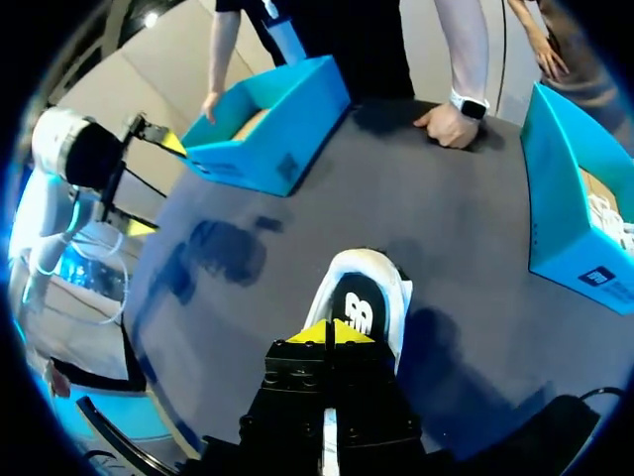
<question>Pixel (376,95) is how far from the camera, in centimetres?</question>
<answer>41.2 cm.</answer>
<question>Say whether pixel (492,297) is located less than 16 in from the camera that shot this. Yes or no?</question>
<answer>Yes.</answer>
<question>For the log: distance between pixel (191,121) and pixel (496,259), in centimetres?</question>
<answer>203.6 cm.</answer>
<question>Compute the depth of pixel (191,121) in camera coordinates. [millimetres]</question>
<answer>1244 mm.</answer>
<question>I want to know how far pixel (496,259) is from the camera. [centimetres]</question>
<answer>21.3 cm.</answer>
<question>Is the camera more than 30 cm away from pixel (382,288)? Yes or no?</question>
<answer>No.</answer>
